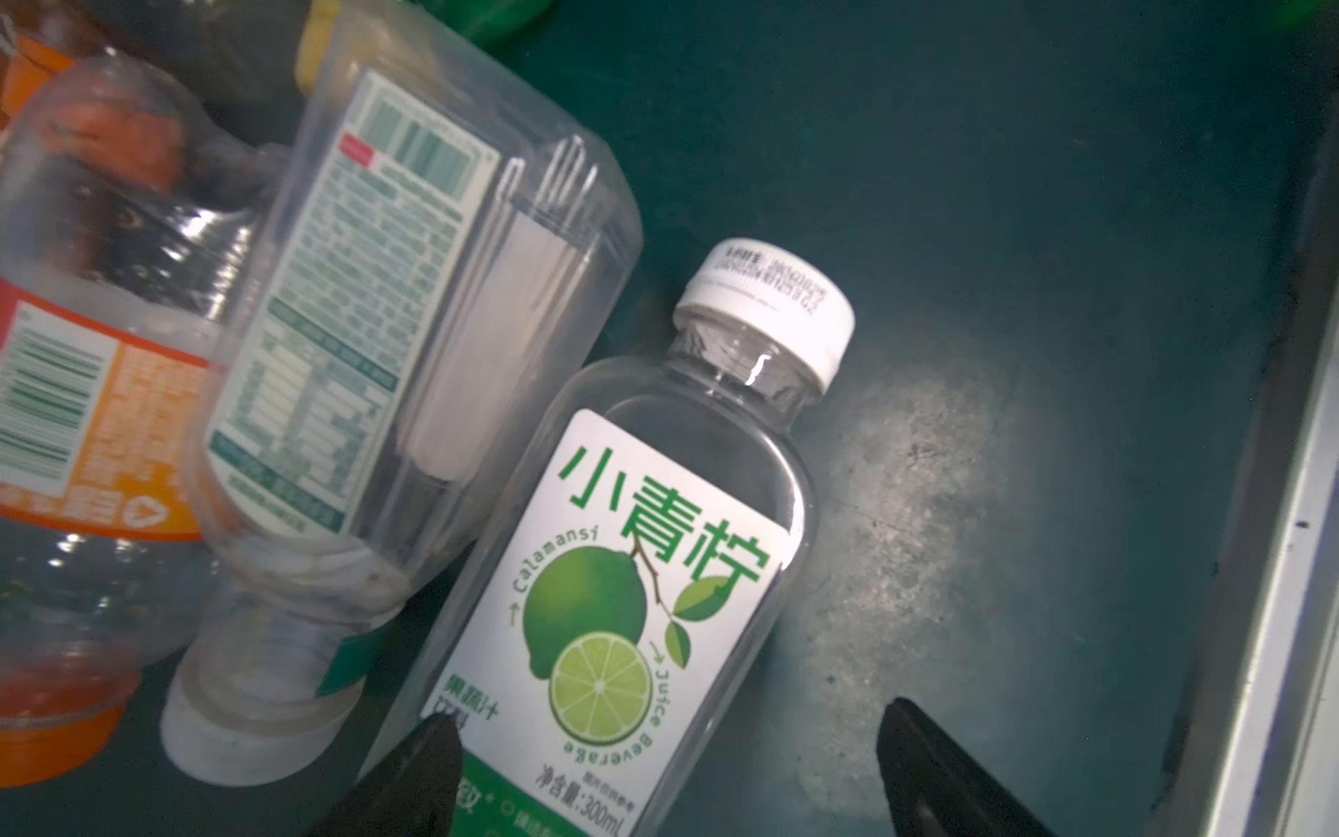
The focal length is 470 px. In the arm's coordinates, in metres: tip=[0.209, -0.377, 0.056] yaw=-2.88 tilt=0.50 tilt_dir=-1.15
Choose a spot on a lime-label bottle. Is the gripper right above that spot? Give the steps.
Lime-label bottle: at (611, 608)
Going straight down, the gripper lands at: (658, 718)
Offset right in the picture ~ -0.010 m
Offset up in the picture ~ 0.021 m
Picture right, in the arm's axes = (cos(yaw), sin(yaw)) = (cos(-2.88), sin(-2.88)) = (-0.966, -0.259)
Picture up, in the arm's axes = (-sin(yaw), cos(yaw)) = (0.259, -0.966)
Move = offset right * picture right + offset up * picture up = -0.010 * (-0.966, -0.259) + 0.021 * (0.259, -0.966) = (0.015, -0.018) m
New position = tip + move = (0.209, -0.377) + (0.015, -0.018) = (0.224, -0.395) m
Length of the move = sqrt(0.015**2 + (-0.018)**2) = 0.023 m
Lined up (within 0.02 m)? 0.023 >= 0.02, so no
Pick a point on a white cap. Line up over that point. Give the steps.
White cap: at (755, 283)
Going straight down, the gripper lands at: (658, 718)
Offset right in the picture ~ 0.021 m
Offset up in the picture ~ 0.085 m
Picture right, in the arm's axes = (cos(yaw), sin(yaw)) = (cos(-2.88), sin(-2.88)) = (-0.966, -0.259)
Picture up, in the arm's axes = (-sin(yaw), cos(yaw)) = (0.259, -0.966)
Move = offset right * picture right + offset up * picture up = 0.021 * (-0.966, -0.259) + 0.085 * (0.259, -0.966) = (0.002, -0.088) m
New position = tip + move = (0.209, -0.377) + (0.002, -0.088) = (0.211, -0.465) m
Length of the move = sqrt(0.002**2 + (-0.088)**2) = 0.088 m
Lined up to begin with (within 0.02 m)? 0.088 >= 0.02, so no
